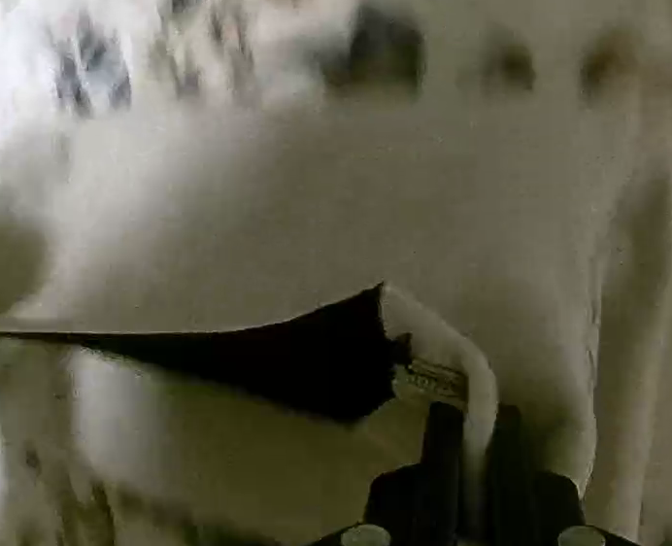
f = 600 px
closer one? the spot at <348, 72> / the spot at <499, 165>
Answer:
The spot at <499, 165>.
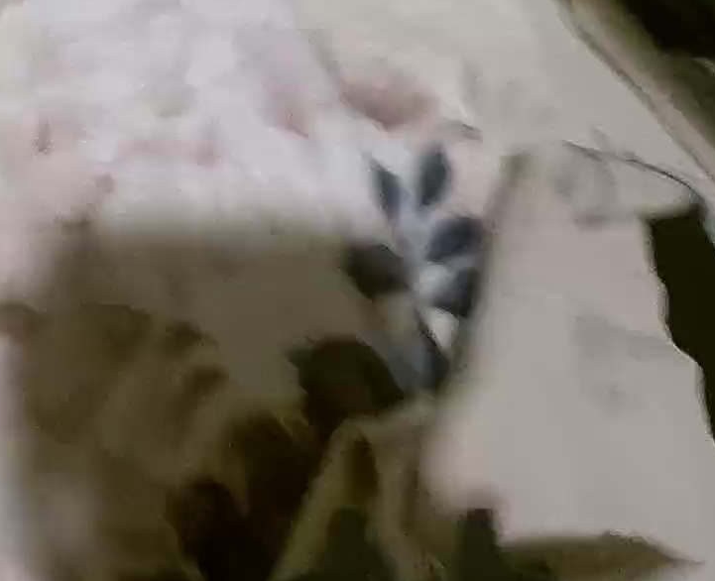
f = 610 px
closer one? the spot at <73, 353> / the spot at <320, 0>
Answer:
The spot at <73, 353>.
